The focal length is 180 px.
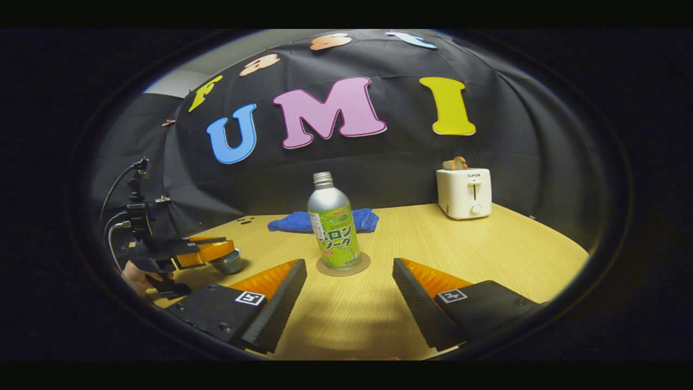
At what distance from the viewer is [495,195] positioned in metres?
0.54

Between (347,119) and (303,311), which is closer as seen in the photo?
(303,311)

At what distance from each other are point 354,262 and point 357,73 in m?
0.65

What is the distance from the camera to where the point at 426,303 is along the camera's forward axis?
2.90 inches

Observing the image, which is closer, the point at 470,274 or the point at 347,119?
the point at 470,274

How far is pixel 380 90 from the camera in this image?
46.9 centimetres

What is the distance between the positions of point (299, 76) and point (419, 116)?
1.545 feet

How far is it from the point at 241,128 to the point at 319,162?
1.247 feet

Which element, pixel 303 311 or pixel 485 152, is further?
pixel 485 152

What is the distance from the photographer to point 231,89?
0.48 meters

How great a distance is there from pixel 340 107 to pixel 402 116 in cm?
21.1

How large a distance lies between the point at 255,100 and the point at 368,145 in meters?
0.51

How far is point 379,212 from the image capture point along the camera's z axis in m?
0.61

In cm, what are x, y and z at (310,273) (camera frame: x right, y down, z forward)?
(-6.8, 15.4, 28.4)

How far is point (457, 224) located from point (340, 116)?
0.52 m

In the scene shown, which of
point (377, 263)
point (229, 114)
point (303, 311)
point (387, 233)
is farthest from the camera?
point (229, 114)

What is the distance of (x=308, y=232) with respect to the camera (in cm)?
49.5

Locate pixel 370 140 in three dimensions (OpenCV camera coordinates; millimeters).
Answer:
(74, -226, 546)

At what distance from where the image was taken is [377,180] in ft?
2.00

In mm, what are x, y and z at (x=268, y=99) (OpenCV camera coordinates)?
(-307, -438, 514)

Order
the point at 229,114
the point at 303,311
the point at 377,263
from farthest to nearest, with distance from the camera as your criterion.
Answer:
the point at 229,114, the point at 377,263, the point at 303,311

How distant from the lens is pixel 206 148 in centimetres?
53.0

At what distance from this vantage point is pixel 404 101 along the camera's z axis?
18.61 inches
